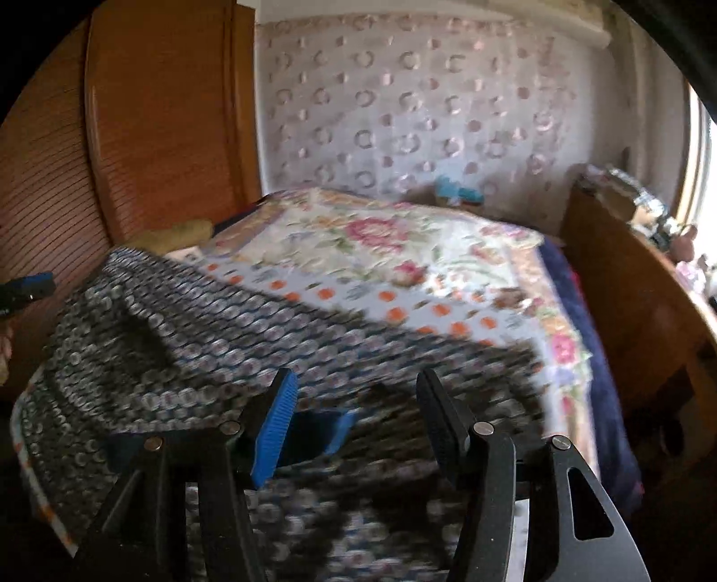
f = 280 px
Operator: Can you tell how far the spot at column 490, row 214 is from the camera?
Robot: 1.77 m
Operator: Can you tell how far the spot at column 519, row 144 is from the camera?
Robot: 1.40 m
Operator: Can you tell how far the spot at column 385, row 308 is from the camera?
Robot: 0.42 m
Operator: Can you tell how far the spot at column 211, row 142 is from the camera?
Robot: 0.85 m
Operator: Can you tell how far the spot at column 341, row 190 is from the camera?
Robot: 1.99 m
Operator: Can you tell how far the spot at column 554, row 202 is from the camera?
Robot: 1.53 m
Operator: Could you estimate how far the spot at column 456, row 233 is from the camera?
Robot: 1.13 m
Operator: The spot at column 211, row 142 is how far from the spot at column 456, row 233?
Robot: 1.08 m
